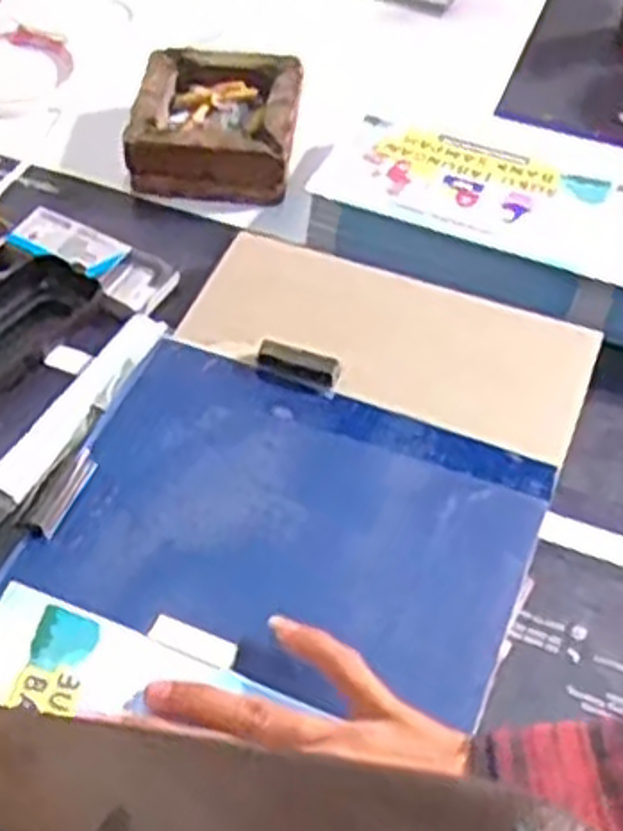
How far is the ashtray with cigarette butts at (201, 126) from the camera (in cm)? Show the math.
Edge pixels: (123, 130), (295, 130)
Actual size ≈ 10.7 cm
Size in the image = 295 − 123 = 172 px
Focal length ≈ 1060 px
Distance from the camera = focal length × actual size ÷ size in the image = 1060 × 10.7 ÷ 172 = 65.9 cm
